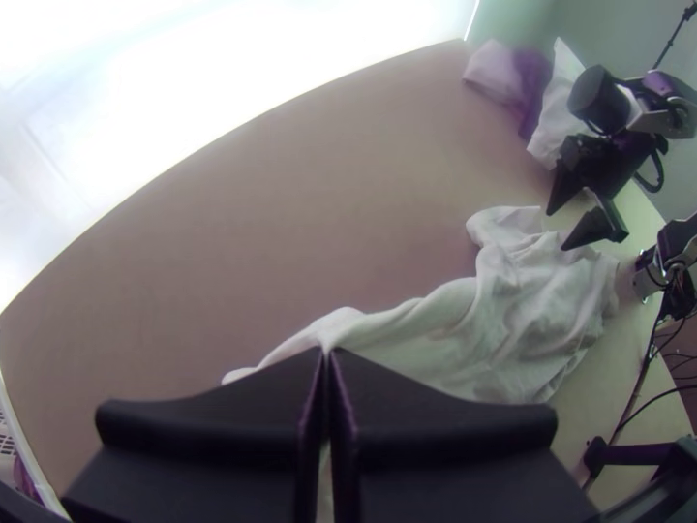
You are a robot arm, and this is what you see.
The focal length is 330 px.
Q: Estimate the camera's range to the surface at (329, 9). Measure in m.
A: about 0.557 m
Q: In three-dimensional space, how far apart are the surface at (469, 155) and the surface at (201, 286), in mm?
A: about 451 mm
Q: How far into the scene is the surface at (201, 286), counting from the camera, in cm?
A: about 37.4 cm
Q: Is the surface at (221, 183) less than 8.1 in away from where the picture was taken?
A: no
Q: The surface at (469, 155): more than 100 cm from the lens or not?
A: no
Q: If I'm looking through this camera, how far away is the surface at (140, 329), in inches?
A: about 13.4 in
